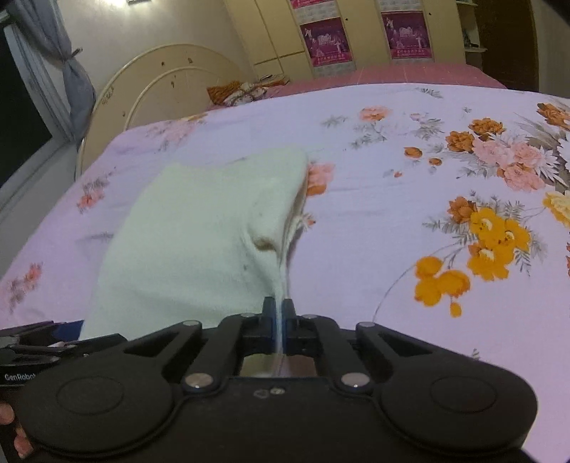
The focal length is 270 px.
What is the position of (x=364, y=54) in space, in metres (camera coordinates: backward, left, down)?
(-1.895, -0.762, -1.754)

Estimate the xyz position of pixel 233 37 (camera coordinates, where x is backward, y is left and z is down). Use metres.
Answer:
(-1.925, 0.461, -1.980)

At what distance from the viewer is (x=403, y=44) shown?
1.685m

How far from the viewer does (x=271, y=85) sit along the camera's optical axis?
2.146m

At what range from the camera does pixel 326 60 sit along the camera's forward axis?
2055 millimetres

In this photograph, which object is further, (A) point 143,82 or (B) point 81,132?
(A) point 143,82

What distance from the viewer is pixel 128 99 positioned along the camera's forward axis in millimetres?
1118

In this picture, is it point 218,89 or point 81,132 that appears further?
point 218,89

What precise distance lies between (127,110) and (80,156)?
38.6 cm

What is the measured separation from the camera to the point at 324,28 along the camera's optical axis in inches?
70.71

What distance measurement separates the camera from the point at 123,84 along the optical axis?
106.5cm

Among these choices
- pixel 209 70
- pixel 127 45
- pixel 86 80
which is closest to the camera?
pixel 86 80

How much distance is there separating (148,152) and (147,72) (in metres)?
1.155

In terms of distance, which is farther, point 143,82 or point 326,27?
point 326,27

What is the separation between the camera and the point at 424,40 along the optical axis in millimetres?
1567

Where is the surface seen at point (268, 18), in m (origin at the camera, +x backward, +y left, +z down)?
(-1.825, 0.127, -2.140)

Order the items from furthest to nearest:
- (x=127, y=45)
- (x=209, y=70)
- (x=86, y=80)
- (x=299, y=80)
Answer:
(x=299, y=80) → (x=209, y=70) → (x=127, y=45) → (x=86, y=80)

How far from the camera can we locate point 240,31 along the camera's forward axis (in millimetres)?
1980

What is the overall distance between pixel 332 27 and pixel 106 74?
1.917 meters

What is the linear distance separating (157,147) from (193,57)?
1545mm

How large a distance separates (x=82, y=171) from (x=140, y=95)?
575 millimetres

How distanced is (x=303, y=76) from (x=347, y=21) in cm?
74.1

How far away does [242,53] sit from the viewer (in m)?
2.098
